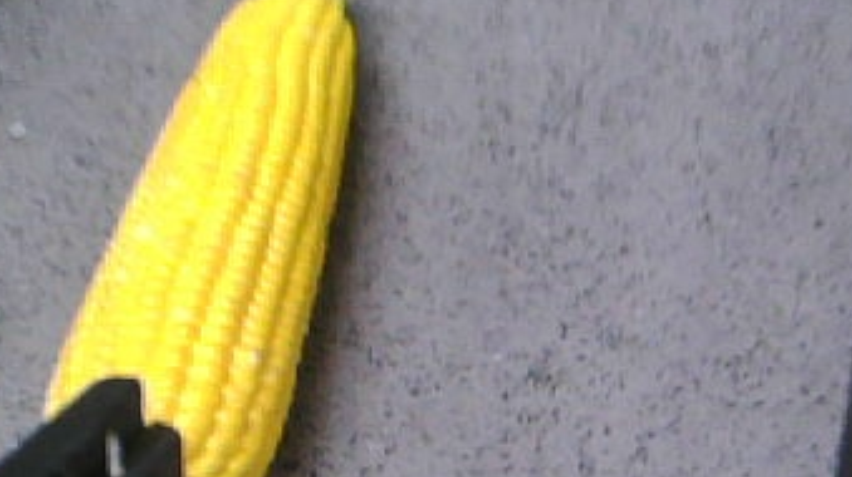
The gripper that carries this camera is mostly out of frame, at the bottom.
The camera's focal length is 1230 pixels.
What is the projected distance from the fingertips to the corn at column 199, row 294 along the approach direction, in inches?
5.6
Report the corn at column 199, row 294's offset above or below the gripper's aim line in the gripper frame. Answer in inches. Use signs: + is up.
-2.4
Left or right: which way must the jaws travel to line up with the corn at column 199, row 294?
left
